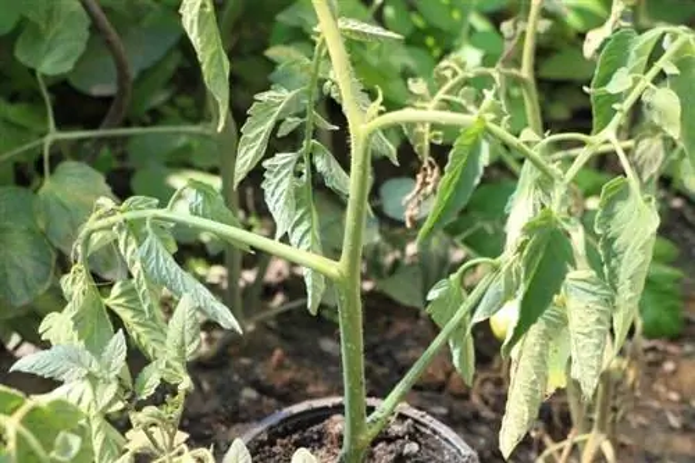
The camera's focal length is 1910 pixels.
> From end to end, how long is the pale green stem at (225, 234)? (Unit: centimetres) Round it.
16 cm.
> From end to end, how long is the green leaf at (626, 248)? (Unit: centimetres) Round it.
11 cm.
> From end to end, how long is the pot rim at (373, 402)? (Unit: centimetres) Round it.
16 cm.
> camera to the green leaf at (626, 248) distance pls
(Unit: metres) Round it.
1.20 m.
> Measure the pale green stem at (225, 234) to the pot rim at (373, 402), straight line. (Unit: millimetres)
258 mm.
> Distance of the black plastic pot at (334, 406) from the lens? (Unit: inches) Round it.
56 in.
